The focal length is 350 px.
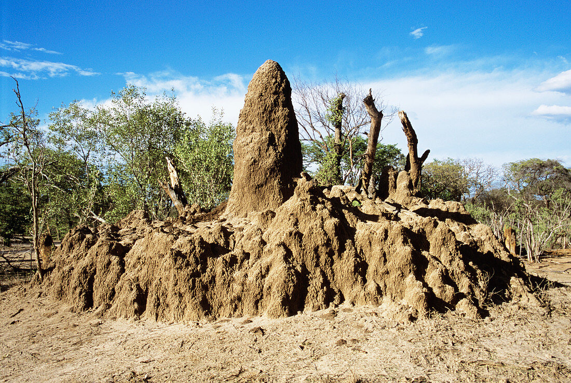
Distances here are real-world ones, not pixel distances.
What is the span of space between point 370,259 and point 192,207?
423 cm

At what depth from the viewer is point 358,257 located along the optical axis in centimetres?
514

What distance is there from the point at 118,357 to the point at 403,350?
3.19 meters

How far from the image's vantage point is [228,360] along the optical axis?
368 cm

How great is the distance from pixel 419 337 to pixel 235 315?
7.84ft

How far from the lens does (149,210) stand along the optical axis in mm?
12508

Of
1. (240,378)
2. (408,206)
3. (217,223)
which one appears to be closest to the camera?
(240,378)

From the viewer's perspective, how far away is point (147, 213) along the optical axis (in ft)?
26.2

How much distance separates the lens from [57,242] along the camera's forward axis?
66.3 feet

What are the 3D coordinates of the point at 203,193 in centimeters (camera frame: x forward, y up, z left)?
(1182, -7, 279)

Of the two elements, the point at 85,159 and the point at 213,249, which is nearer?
the point at 213,249

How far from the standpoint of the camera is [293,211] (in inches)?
214

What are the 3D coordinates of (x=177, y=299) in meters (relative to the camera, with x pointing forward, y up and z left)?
(4.93, -1.54, 1.54)

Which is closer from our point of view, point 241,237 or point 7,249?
point 241,237

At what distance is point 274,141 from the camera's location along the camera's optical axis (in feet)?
21.7

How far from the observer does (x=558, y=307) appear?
5.12m

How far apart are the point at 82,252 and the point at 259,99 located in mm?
4263

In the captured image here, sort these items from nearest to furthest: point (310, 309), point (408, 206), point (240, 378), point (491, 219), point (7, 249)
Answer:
point (240, 378) → point (310, 309) → point (408, 206) → point (491, 219) → point (7, 249)

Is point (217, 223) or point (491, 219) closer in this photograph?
point (217, 223)

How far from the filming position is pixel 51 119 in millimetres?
19359

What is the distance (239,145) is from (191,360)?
13.1ft

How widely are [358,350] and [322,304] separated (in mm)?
1077

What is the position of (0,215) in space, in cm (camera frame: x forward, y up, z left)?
(1459, -101, 1201)
